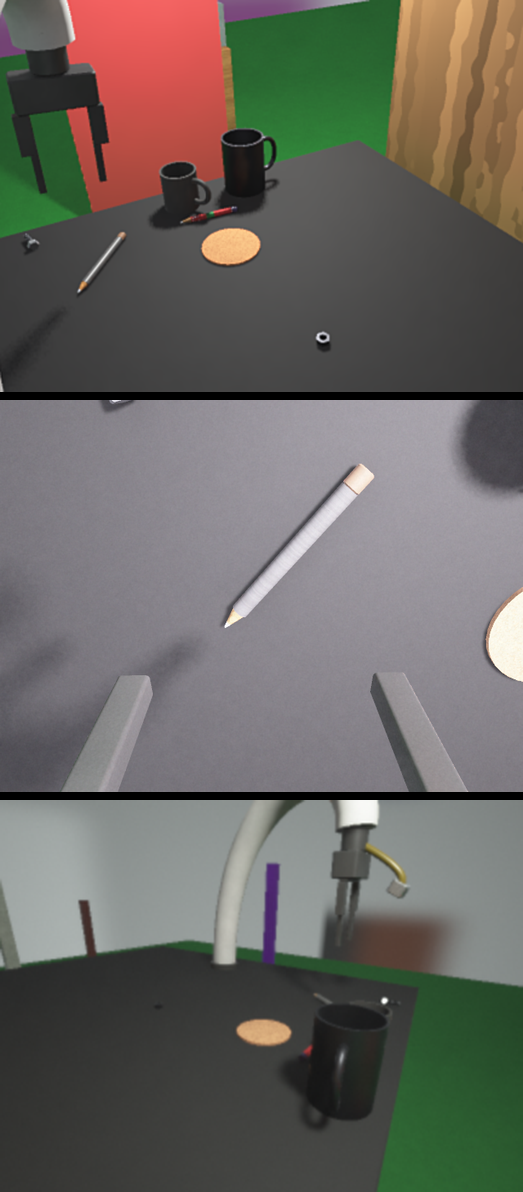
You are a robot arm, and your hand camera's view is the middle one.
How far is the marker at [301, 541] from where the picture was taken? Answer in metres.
0.237
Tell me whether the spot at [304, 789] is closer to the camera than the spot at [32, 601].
no
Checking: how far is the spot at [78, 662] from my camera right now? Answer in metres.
0.307
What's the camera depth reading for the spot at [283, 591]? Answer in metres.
0.268
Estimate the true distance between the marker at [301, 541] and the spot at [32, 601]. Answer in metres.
0.211
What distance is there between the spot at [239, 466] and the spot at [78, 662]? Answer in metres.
0.210
